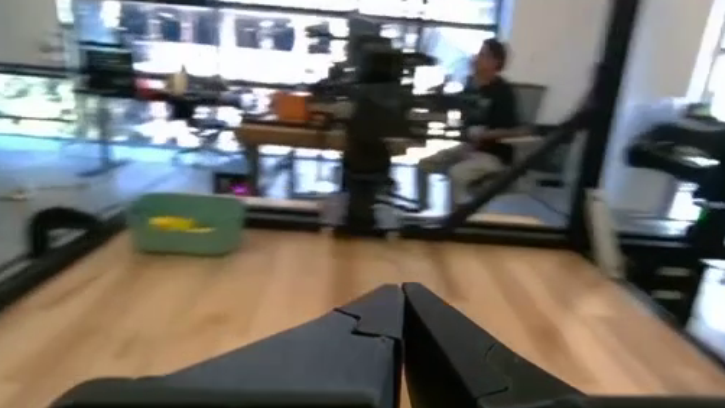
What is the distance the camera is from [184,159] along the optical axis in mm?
4455

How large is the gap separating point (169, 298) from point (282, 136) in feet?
5.22

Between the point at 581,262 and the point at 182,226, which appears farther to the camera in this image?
the point at 581,262

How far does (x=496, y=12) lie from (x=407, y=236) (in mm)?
3716

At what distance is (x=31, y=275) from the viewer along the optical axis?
50.8 centimetres

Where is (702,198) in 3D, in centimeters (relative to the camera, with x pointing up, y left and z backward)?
(0.8, -59.3, -81.9)

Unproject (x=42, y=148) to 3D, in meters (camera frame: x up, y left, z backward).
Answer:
(0.511, 2.953, -4.260)

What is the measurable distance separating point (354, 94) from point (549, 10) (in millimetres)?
3983

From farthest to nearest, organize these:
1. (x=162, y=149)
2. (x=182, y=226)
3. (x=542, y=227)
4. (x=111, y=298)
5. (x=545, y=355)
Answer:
(x=162, y=149)
(x=542, y=227)
(x=182, y=226)
(x=111, y=298)
(x=545, y=355)

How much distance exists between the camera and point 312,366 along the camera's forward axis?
6.2cm

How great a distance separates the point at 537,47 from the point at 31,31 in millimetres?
4358

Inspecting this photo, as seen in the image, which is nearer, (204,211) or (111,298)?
(111,298)

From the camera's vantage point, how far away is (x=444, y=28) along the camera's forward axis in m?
4.02

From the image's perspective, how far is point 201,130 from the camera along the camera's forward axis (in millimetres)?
4227

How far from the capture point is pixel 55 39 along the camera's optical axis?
407.1 cm

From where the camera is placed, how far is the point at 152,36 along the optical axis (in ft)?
13.46

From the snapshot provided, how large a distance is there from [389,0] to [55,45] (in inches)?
115.35

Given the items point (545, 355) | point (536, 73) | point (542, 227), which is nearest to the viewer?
point (545, 355)

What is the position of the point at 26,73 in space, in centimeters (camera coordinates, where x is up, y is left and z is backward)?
(115.7, 297.9, -411.5)

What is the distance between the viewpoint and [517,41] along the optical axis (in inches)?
157.96

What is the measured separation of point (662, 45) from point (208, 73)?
367.5cm

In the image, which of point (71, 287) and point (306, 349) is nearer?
point (306, 349)

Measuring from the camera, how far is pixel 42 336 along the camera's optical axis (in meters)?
0.42
